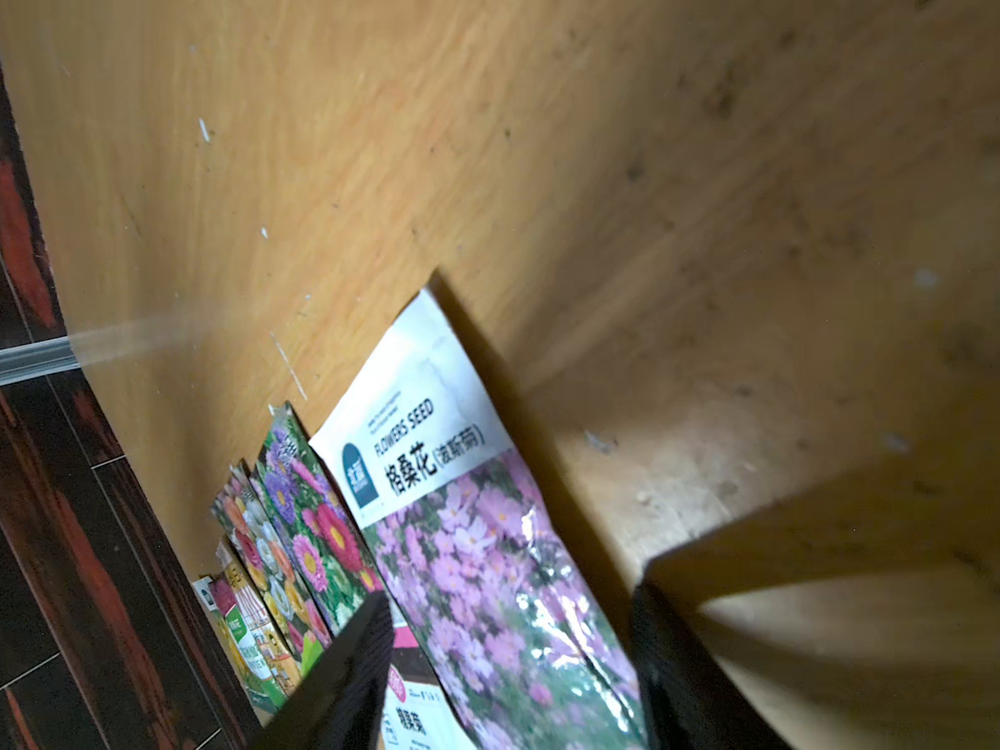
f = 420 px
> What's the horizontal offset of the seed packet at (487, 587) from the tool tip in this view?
left: 0.005m
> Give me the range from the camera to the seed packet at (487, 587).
~0.124m
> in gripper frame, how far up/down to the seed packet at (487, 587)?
down: 0.021m
